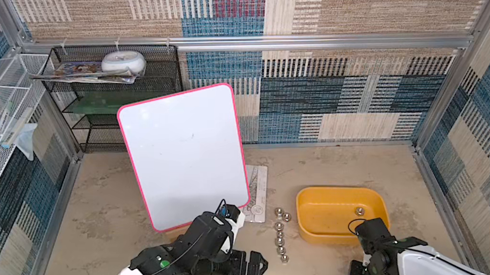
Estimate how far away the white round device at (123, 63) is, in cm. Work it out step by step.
Physical span ≈ 11.3 cm
Edge pixels: (101, 63), (145, 63)
Span in pixels = 145 − 101 = 44 px
Focal length ≈ 360 px
Distance = focal length × physical span / span in pixels = 360 × 11.3 / 44 = 92.5 cm
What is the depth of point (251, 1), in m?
0.888
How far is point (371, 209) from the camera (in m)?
1.048
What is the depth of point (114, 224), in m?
1.043
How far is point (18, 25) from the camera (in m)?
0.910
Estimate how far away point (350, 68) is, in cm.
105.7
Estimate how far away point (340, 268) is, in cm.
94.9
